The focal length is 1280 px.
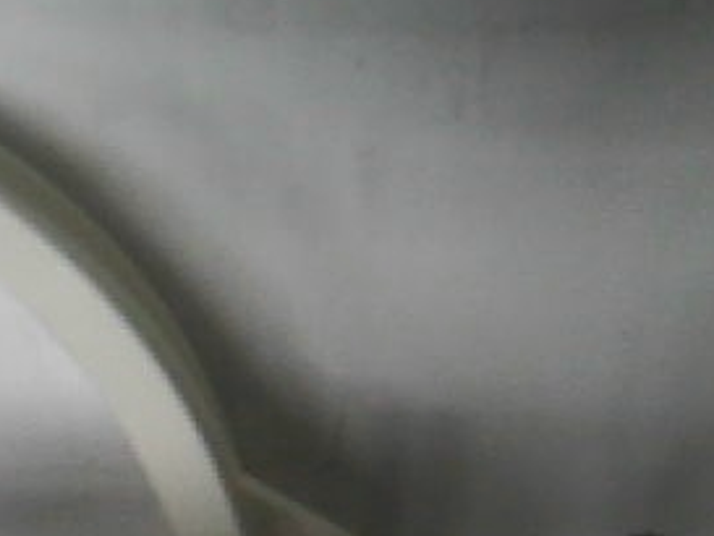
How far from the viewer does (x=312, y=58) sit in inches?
5.11

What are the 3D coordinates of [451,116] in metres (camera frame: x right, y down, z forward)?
(0.009, -0.015, 0.133)

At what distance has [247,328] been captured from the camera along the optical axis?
0.135m

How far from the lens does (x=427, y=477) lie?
0.140m

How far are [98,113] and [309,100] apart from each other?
0.84 inches

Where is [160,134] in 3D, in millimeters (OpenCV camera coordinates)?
(-20, -14, 129)

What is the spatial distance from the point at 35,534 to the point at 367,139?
0.182 feet

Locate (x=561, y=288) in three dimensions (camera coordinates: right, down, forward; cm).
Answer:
(2.1, 0.2, 13.7)

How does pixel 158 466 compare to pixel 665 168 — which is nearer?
pixel 158 466

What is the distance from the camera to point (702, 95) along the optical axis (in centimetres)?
13.5

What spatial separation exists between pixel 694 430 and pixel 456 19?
0.050m

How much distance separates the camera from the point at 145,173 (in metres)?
0.130

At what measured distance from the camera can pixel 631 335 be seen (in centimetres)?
13.9

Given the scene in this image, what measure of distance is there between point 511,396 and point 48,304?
0.173 ft

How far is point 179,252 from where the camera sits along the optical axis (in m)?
0.132

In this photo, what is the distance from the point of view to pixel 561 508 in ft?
0.467

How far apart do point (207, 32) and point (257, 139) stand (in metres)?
0.012

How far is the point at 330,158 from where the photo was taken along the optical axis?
132 mm

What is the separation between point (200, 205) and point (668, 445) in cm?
5.6
